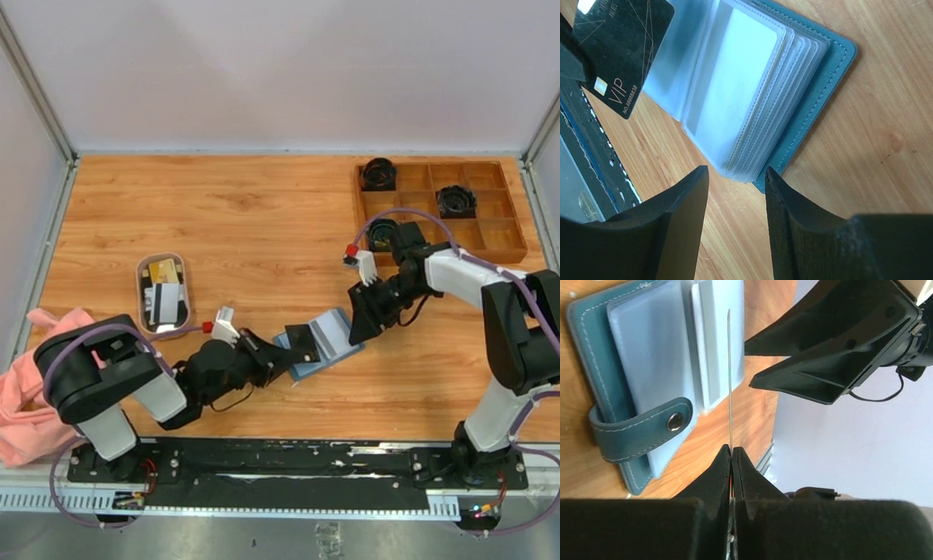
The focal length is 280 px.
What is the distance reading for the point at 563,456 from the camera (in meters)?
0.109

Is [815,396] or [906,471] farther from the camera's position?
[906,471]

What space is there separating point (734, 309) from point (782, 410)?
563 millimetres

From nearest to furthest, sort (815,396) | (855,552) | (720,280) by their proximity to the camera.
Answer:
1. (855,552)
2. (720,280)
3. (815,396)

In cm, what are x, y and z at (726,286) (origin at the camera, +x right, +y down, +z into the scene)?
(-1.3, -8.8, 18.5)

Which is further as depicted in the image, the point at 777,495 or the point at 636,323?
the point at 636,323

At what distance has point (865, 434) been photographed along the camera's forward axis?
71.5 cm

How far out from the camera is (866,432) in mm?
714

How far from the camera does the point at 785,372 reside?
0.232 metres

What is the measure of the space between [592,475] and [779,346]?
0.629 feet

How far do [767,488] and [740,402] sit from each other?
268 millimetres

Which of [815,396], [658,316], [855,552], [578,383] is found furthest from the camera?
[815,396]

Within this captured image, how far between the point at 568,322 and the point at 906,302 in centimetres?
21.0

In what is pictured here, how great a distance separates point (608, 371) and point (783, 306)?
0.473 m

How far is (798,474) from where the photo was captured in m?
0.774

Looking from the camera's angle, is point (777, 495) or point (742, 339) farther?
point (742, 339)

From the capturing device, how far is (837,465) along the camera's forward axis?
746 millimetres

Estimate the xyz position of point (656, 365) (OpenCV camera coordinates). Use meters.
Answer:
(-0.045, -0.027, 0.141)

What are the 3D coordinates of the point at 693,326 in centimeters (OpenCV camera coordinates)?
(-3.2, -5.5, 16.7)

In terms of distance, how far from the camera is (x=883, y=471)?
0.720 meters

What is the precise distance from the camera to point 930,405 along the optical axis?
0.669m

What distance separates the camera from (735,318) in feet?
0.688

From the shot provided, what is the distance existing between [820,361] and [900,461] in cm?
59.1
